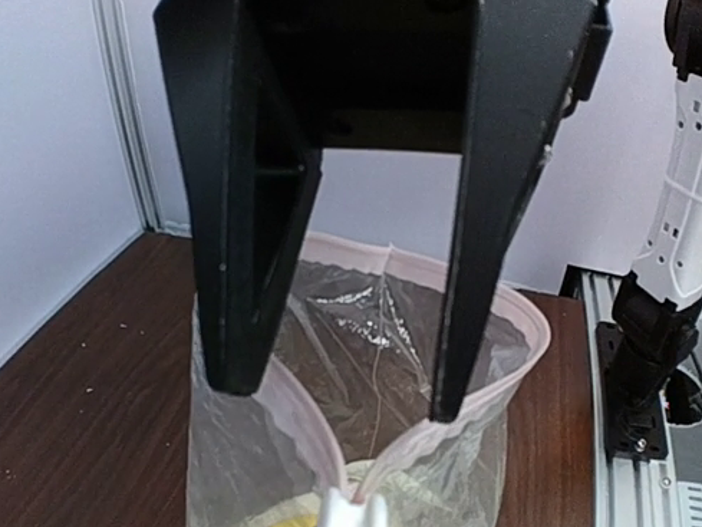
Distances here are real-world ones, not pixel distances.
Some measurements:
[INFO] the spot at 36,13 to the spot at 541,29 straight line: 71.6cm
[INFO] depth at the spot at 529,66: 6.9cm
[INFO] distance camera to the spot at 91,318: 59.2cm
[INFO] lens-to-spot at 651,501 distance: 34.8cm
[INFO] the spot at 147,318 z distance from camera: 58.9cm
